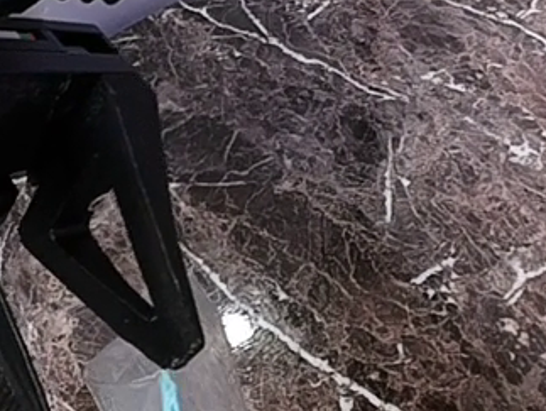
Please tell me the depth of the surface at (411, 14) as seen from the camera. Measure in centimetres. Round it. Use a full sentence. Along the camera's viewing axis, the surface at (411, 14) is 59 centimetres out.
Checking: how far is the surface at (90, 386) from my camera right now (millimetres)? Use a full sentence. In camera coordinates, the surface at (90, 386) has a depth of 377 millimetres.
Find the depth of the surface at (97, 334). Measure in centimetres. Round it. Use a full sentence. The estimated depth of the surface at (97, 334) from the camera is 41 centimetres.
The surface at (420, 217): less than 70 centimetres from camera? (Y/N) Y
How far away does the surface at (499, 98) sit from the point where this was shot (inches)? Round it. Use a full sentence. From the viewpoint of this photo, the surface at (499, 98) is 20 inches away.
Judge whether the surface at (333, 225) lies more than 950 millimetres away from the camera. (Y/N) N
